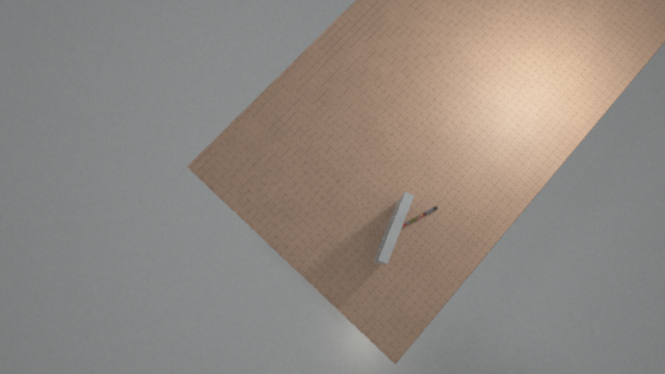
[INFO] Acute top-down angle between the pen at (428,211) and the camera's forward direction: 60°
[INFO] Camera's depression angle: 79°
